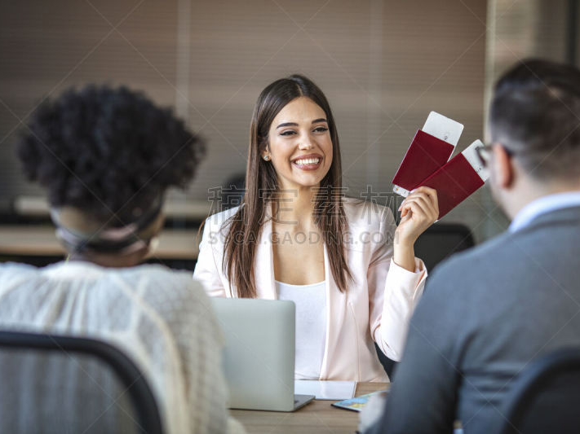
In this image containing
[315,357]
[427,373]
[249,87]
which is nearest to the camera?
[427,373]

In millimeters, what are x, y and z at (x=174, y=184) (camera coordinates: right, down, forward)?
(-195, -55, 1086)

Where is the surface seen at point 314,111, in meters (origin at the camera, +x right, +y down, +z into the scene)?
(0.09, -0.38, 2.28)

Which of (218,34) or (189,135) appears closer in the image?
(189,135)

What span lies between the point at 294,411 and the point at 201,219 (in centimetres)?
344

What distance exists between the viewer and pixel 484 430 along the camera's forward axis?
37.0 inches

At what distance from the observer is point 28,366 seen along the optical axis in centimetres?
84

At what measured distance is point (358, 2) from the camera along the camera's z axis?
481 centimetres

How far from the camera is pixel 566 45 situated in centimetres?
474

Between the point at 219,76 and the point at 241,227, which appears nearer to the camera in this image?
the point at 241,227

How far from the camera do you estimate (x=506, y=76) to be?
1.00 meters

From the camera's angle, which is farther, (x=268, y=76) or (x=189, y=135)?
(x=268, y=76)

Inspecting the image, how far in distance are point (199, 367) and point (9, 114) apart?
4.48 m

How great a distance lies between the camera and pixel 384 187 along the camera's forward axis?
15.7 feet

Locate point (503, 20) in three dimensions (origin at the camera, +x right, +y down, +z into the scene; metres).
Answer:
(1.59, -1.46, 4.73)

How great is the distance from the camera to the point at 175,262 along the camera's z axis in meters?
3.49

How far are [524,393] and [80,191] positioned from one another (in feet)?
2.30

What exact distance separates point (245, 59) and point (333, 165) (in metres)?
2.67

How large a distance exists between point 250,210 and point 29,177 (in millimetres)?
1234

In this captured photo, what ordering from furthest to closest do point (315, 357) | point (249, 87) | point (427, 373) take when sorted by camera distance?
1. point (249, 87)
2. point (315, 357)
3. point (427, 373)

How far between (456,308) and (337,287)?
119 cm

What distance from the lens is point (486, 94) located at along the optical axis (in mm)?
4829

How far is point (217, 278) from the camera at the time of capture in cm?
219
